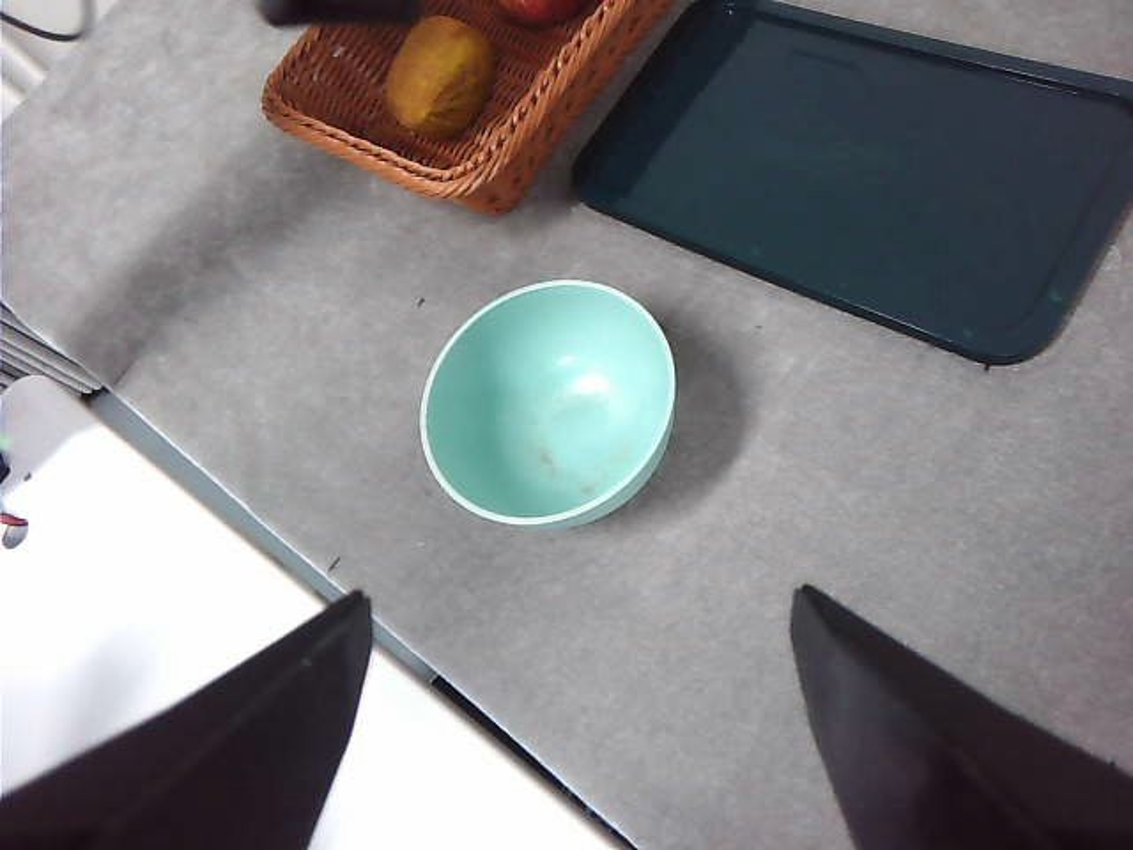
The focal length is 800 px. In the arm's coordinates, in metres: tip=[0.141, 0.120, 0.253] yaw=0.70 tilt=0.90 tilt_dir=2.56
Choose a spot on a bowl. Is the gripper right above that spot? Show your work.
Bowl: at (549, 402)
Where the gripper would land: (771, 755)
Gap right in the picture ≈ -0.096 m
Gap up in the picture ≈ 0.171 m
Picture right, in the arm's axes = (cos(yaw), sin(yaw)) = (cos(0.70), sin(0.70)) = (0.765, 0.644)
Picture up, in the arm's axes = (-sin(yaw), cos(yaw)) = (-0.644, 0.765)
Move = gap right × picture right + gap up × picture up = -0.096 × (0.765, 0.644) + 0.171 × (-0.644, 0.765) = (-0.184, 0.069) m
Goal = tip + move = (0.141, 0.120) + (-0.184, 0.069) = (-0.043, 0.189) m
Distance to move = √((-0.184)² + 0.069²) = 0.197 m
Lined up (within 0.02 m)? 0.197 ≥ 0.02, so no
